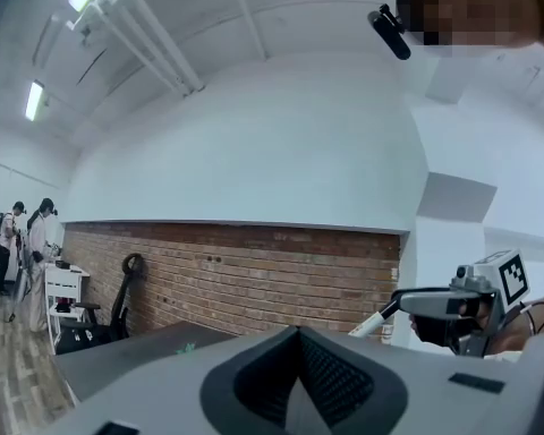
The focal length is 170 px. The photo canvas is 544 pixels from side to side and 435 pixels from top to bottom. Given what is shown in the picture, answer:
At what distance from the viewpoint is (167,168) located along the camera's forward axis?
1266 mm

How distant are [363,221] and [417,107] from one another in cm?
66.3

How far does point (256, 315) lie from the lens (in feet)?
2.88

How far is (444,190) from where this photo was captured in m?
0.52

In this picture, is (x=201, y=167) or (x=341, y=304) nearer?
(x=341, y=304)

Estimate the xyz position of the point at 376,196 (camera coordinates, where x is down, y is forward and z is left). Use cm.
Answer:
(-11.6, 74.8, -50.7)

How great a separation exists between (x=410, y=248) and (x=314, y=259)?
49.0 cm

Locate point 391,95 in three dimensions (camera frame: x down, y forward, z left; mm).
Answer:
(-875, 902, -778)

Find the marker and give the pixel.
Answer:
(368, 322)

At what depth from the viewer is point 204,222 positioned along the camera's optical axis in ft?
3.49

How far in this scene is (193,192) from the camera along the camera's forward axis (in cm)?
109.2

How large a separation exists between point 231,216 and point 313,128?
70.4 centimetres

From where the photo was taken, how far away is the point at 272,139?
102.4 cm

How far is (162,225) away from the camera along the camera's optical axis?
1.29m

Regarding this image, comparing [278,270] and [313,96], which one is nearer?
[278,270]

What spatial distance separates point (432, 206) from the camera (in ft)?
1.88

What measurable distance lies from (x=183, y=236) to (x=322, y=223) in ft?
3.22

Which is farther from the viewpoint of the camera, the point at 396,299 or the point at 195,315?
the point at 195,315
